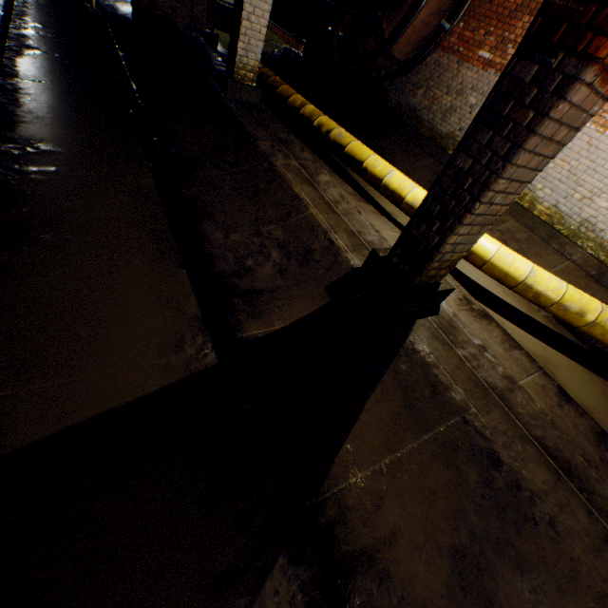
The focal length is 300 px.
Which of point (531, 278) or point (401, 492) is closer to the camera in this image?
point (401, 492)

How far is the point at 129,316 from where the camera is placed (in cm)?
236

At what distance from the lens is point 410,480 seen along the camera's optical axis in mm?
2014

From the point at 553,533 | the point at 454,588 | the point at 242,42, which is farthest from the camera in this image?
the point at 242,42

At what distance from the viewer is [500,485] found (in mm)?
1966

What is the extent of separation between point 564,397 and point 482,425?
193 cm

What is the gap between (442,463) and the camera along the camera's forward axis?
2068mm

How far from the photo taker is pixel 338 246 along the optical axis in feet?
10.4

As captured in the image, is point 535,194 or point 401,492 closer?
point 401,492

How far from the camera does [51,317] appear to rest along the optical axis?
7.07ft

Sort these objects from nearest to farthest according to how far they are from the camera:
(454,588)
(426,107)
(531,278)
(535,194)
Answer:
(454,588) → (531,278) → (535,194) → (426,107)

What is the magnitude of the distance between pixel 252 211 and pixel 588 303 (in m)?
4.34

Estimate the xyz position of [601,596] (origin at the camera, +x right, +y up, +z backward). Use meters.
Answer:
(1.62, -1.59, -1.66)

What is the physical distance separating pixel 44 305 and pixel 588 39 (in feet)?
12.0

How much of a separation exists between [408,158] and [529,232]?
3.30 m

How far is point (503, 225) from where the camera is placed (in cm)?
613

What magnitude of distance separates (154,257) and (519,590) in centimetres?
351

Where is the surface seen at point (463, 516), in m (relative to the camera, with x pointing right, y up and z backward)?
(0.99, -1.33, -1.90)

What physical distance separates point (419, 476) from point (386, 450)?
25 centimetres

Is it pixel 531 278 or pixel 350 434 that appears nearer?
pixel 350 434

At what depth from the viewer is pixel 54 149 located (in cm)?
347

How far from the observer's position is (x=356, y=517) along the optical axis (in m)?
1.81

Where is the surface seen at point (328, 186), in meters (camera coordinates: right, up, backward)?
(0.33, 1.60, -4.14)
